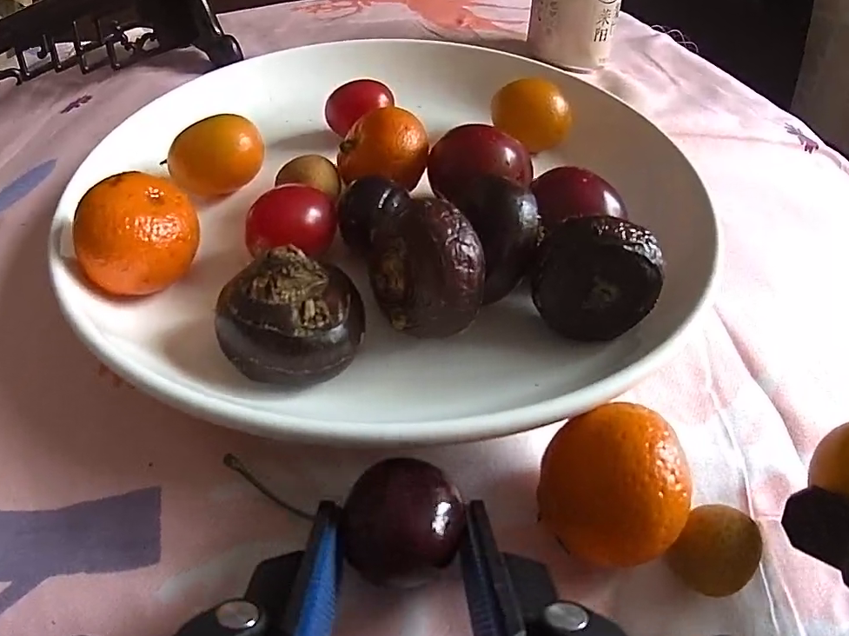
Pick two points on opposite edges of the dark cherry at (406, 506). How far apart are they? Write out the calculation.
True span: about 2.9 cm
Edge pixels: (383, 585), (421, 460)
Span in the image = sqrt((421 - 383)^2 + (585 - 460)^2) = 131 px
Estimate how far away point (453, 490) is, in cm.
11.7
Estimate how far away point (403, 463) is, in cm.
11.8
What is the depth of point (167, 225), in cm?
15.3
